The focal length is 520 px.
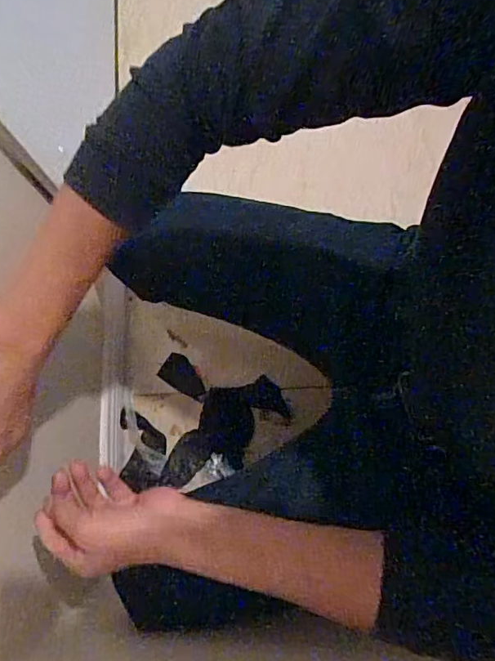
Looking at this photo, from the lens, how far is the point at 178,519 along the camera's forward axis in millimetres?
420

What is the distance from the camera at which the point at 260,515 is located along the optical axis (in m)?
0.440

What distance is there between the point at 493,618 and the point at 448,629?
0.037 m

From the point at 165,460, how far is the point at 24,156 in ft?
1.742

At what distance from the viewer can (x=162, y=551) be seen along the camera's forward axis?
40.6 cm

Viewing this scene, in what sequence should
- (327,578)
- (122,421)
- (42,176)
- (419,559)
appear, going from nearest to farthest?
(327,578) < (419,559) < (42,176) < (122,421)

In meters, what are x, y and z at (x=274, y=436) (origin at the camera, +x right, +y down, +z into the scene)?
(0.045, 0.182, 0.883)

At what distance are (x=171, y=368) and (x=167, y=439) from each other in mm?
125

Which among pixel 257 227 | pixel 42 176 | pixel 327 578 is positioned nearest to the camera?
pixel 327 578

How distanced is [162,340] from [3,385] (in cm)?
51.6

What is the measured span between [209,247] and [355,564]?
0.419m

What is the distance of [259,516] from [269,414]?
0.457 m

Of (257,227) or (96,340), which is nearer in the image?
(257,227)

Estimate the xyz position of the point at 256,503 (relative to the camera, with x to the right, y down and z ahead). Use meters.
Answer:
(0.009, 0.192, 0.572)

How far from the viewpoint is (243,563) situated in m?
0.408

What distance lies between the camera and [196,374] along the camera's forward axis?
2.975ft

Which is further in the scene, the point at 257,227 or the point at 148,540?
the point at 257,227

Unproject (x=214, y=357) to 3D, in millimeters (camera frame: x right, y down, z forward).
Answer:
(-59, 48, 911)

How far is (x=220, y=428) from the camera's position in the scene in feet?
2.914

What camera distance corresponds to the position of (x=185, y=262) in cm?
67.7

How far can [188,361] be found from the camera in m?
0.910

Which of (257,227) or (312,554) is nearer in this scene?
(312,554)

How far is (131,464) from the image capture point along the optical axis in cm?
85.5
